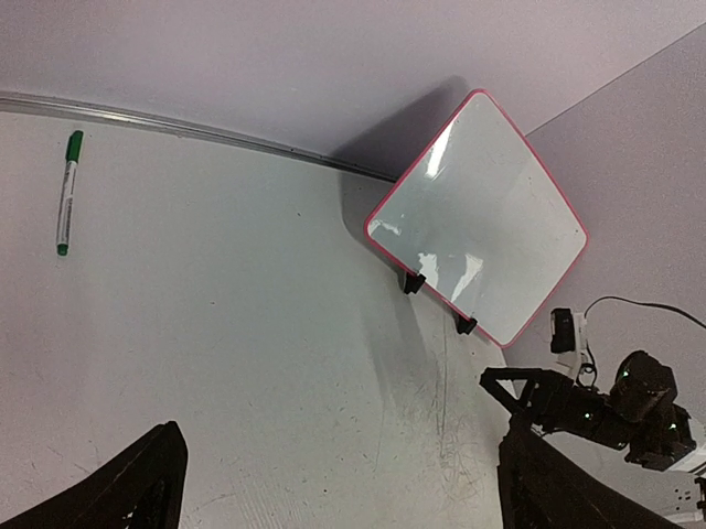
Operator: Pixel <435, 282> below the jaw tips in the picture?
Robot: No
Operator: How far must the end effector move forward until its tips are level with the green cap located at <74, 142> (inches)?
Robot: About 10.3 in
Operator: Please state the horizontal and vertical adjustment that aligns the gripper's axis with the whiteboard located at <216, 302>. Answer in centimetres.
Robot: Left 13.1 cm, down 11.2 cm
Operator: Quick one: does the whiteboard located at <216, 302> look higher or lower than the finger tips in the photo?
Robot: Higher
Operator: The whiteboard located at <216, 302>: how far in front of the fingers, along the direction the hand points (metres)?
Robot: About 0.250 m
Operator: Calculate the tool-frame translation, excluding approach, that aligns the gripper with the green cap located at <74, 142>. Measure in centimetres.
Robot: Left 27.7 cm, up 6.3 cm
